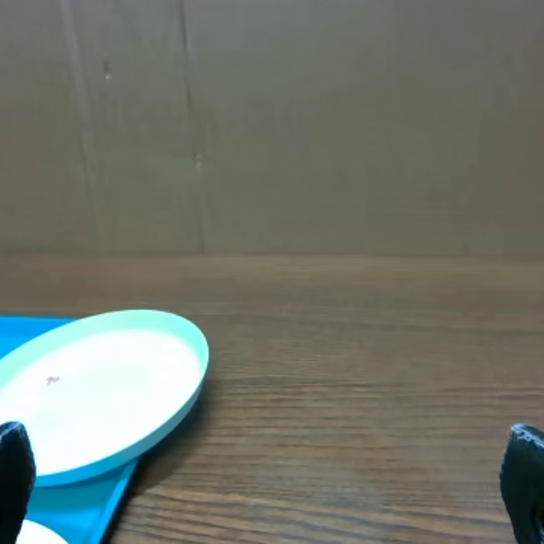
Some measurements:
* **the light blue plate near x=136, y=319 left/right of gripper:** left
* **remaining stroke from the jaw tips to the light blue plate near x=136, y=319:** 30.8 centimetres
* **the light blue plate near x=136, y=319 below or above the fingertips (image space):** above
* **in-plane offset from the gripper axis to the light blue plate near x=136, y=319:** left: 11.7 centimetres, then down: 15.1 centimetres
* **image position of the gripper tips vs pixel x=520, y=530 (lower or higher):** higher
